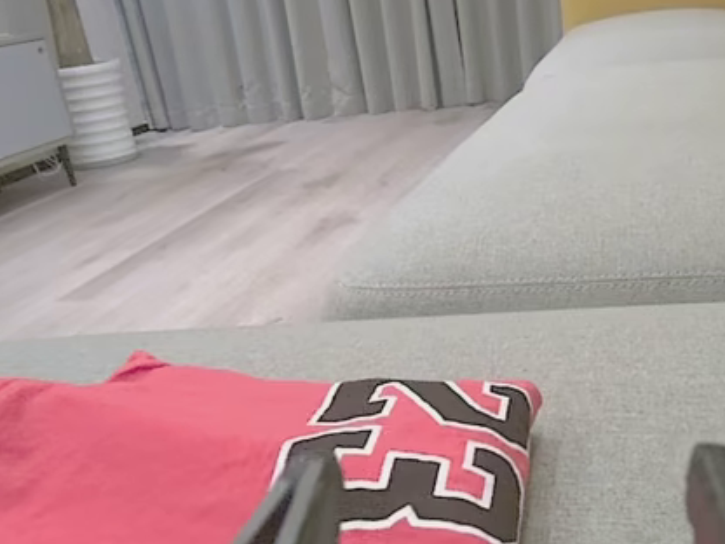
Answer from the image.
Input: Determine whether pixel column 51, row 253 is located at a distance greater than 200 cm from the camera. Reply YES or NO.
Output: YES
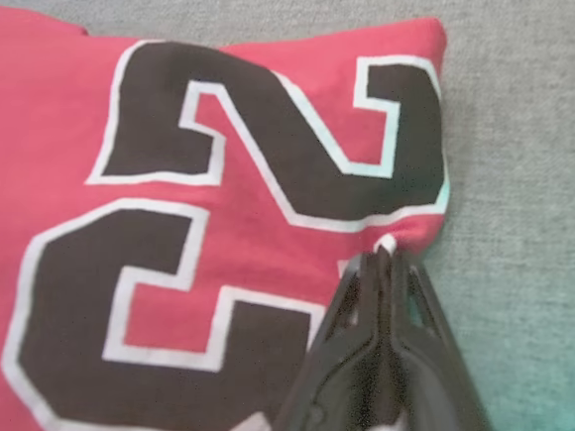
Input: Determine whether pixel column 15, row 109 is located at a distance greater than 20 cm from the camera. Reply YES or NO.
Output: NO
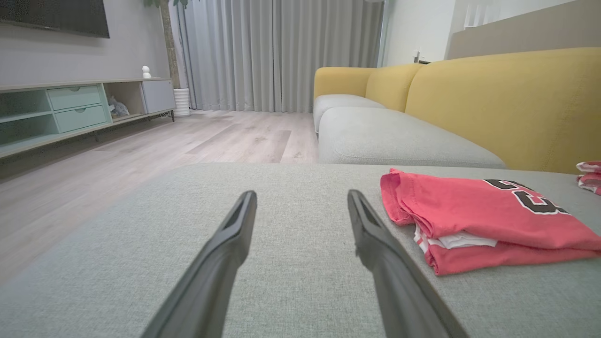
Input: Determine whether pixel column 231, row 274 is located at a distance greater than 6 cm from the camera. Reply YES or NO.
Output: YES
